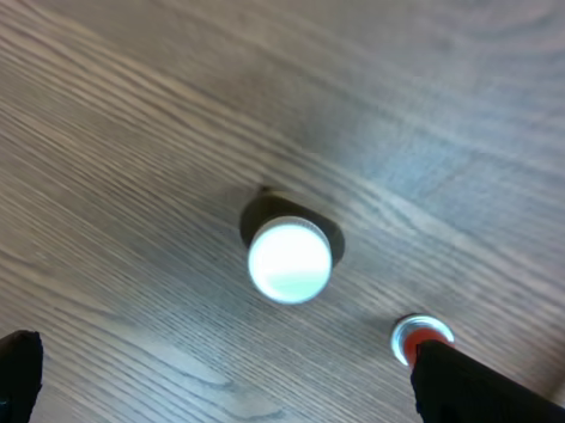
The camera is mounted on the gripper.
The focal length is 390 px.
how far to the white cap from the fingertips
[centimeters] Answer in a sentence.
From the end effector fingertips to the white cap it is 5.9 cm.

